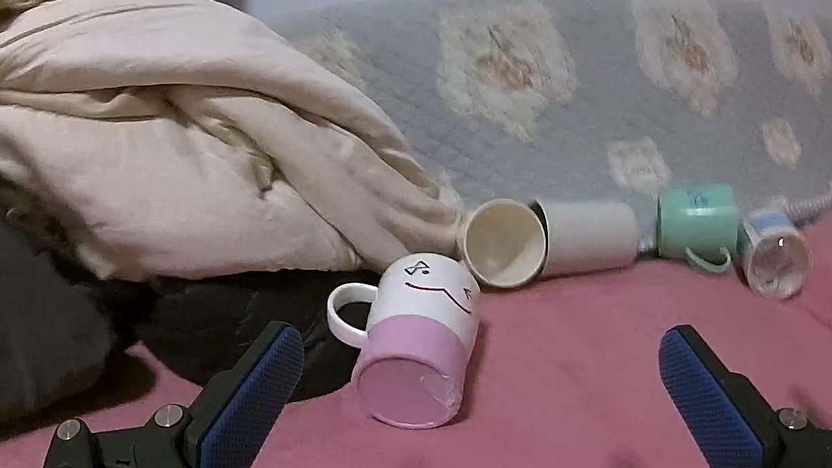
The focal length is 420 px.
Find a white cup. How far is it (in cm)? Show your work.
Position in the image: (590, 237)
Endpoints: (590, 201), (592, 272)
Size in pixels = sqrt((592 - 590)**2 + (272 - 201)**2) = 71 px
Physical size ~ 7.4 cm
Depth = focal length * physical size / size in pixels = 420 * 7.4 / 71 = 43.8 cm
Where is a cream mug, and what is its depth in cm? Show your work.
Position in the image: (504, 243)
Endpoints: (504, 199), (504, 289)
Size in pixels = 289 - 199 = 90 px
Physical size ~ 8.6 cm
Depth = focal length * physical size / size in pixels = 420 * 8.6 / 90 = 40.1 cm
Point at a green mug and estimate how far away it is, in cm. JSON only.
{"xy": [693, 223], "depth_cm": 41.9}
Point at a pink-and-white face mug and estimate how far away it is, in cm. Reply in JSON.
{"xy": [419, 350], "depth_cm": 21.8}
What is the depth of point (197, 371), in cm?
24.0
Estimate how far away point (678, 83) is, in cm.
56.6
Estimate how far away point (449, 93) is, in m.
0.55
